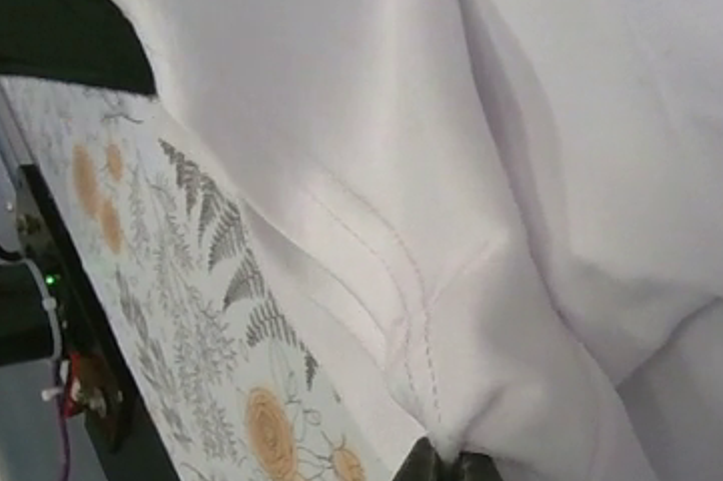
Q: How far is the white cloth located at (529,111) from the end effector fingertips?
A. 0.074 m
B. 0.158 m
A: A
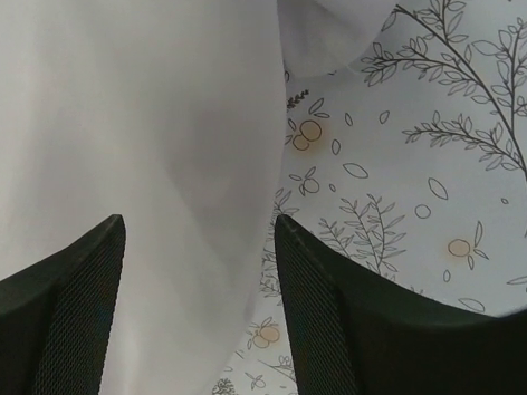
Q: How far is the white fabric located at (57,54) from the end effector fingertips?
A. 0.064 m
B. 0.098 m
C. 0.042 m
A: B
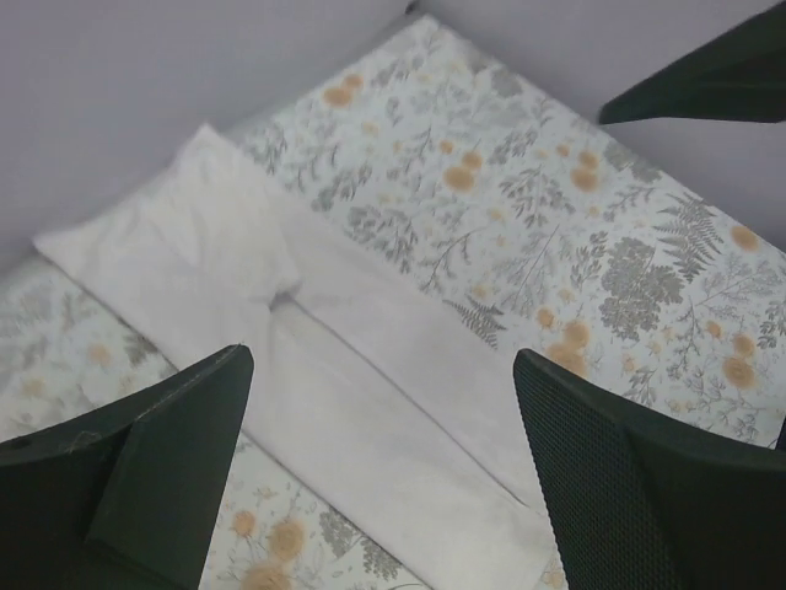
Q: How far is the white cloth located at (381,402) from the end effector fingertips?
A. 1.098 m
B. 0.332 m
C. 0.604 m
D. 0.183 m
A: B
